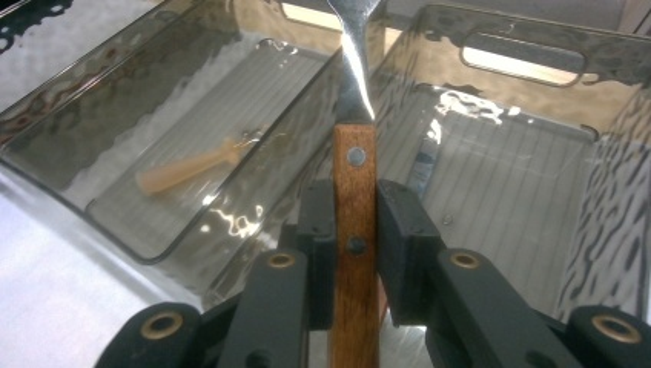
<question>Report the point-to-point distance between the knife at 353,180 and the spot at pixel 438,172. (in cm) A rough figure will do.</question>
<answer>About 18 centimetres.</answer>
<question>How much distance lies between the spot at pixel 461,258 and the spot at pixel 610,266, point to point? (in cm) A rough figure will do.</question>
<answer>14 centimetres or so.</answer>
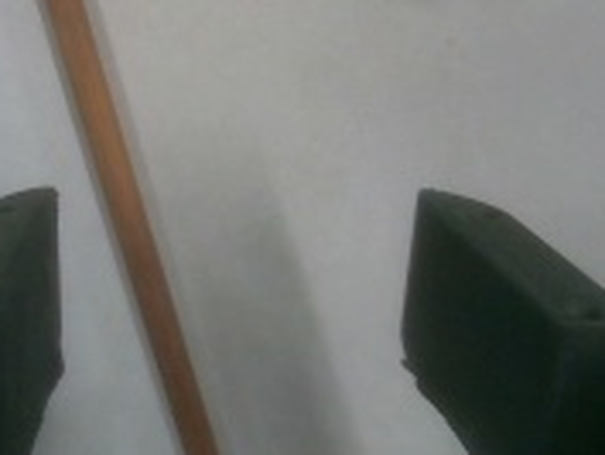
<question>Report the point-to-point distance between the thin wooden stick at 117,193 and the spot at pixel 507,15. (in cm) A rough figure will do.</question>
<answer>About 9 centimetres.</answer>
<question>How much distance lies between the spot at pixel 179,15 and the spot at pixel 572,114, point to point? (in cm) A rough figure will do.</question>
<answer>8 centimetres or so.</answer>
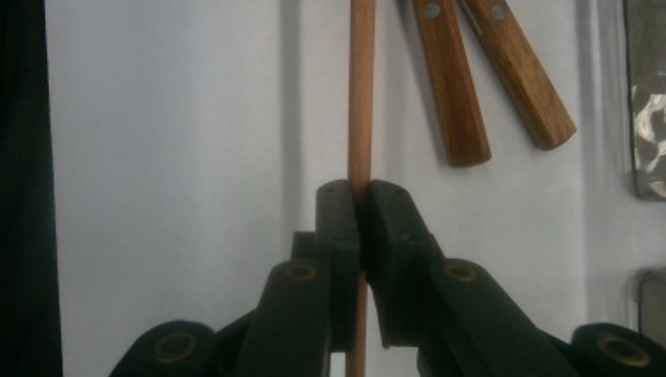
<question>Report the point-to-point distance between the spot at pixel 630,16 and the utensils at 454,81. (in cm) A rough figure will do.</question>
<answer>About 10 centimetres.</answer>
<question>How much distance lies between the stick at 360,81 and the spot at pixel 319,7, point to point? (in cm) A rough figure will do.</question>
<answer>8 centimetres or so.</answer>
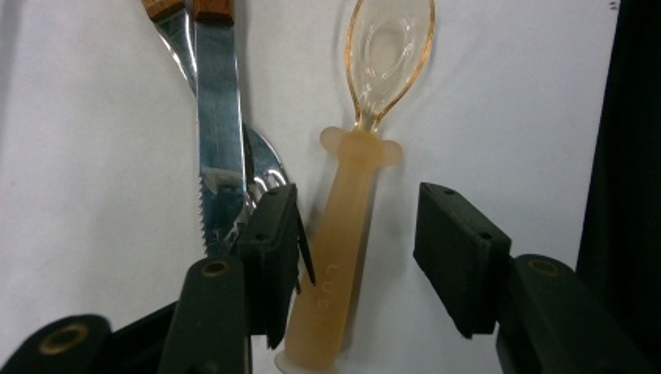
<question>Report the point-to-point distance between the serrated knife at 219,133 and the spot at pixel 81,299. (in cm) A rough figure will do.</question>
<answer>About 8 centimetres.</answer>
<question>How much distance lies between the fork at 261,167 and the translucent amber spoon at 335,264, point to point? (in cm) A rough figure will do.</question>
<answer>5 centimetres or so.</answer>
